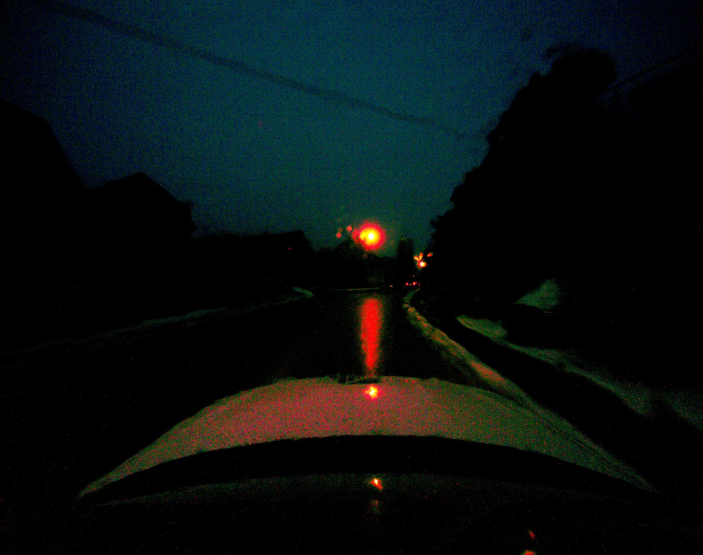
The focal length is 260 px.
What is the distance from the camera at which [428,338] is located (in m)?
6.60

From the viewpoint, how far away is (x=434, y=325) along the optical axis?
8.11 meters

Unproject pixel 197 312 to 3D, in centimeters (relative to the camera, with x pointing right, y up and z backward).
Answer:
(-646, -147, -1065)

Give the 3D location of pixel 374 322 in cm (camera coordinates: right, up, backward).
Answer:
(65, -164, -939)

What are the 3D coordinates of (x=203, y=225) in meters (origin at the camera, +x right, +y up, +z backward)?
(-7.38, 2.43, -12.72)

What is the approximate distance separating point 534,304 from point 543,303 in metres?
0.16

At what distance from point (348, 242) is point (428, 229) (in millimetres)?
42318

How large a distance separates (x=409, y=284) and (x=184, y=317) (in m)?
40.6

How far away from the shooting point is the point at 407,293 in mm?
26676

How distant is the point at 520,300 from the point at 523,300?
0.31 ft

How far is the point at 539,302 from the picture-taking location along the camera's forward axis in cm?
575

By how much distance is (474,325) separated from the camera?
27.1 feet

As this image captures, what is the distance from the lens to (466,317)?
9356mm

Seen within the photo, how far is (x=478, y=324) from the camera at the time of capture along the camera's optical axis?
822 centimetres

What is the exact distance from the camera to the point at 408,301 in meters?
16.9

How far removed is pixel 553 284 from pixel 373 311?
8.55 m

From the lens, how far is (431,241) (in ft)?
40.2

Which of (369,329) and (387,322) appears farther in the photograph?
(387,322)

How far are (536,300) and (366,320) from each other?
5.40 meters
